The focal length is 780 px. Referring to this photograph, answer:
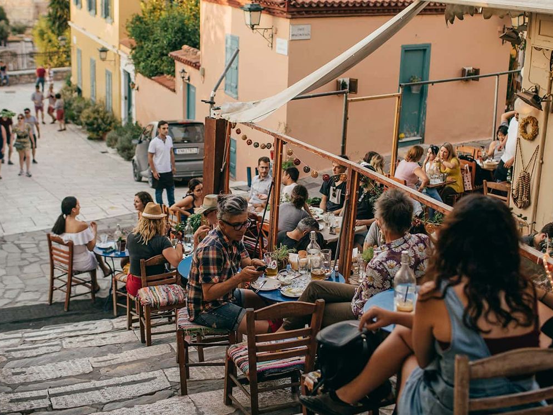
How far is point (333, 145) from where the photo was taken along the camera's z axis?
15662 mm

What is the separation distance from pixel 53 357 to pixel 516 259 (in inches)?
215

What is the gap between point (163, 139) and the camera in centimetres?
1425

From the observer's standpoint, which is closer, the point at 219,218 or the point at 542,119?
the point at 219,218

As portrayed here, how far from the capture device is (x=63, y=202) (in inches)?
379

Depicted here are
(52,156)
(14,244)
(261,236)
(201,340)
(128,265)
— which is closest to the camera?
(201,340)

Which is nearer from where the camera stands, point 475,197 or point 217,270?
point 475,197

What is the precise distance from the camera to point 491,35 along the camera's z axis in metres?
17.0

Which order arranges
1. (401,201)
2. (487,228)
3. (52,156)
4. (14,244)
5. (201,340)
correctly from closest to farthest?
(487,228) → (401,201) → (201,340) → (14,244) → (52,156)

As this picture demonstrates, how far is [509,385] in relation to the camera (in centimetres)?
316

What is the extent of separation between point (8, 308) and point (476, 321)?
8377 mm

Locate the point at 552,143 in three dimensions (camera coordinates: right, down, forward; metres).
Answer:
(3.23, -0.75, 9.06)

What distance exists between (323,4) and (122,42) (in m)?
11.9

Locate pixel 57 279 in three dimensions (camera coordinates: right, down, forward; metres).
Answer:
(-2.92, 0.95, 10.36)

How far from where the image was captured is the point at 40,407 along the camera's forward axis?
5837mm

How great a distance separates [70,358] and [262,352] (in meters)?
3.18

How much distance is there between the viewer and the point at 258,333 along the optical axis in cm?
557

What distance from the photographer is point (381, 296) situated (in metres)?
4.76

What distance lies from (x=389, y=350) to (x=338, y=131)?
40.1 ft

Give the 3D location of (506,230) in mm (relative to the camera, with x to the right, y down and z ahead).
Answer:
(919, 92, 3091)

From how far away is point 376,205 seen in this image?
16.6 ft

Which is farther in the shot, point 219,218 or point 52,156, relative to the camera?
point 52,156

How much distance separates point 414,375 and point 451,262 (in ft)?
2.00
